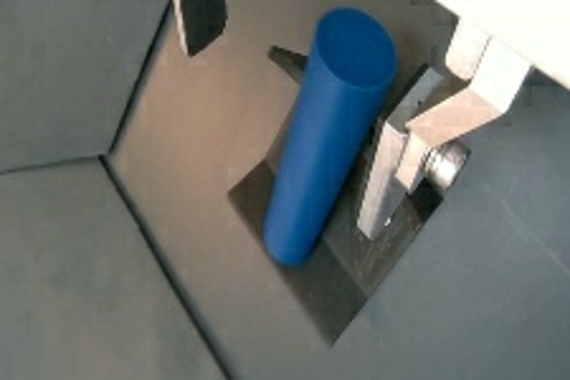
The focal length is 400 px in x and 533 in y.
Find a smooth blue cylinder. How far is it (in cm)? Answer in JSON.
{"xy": [353, 59], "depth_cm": 18.0}
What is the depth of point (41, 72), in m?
0.401
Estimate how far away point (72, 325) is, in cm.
39.0
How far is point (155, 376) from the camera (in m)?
0.375
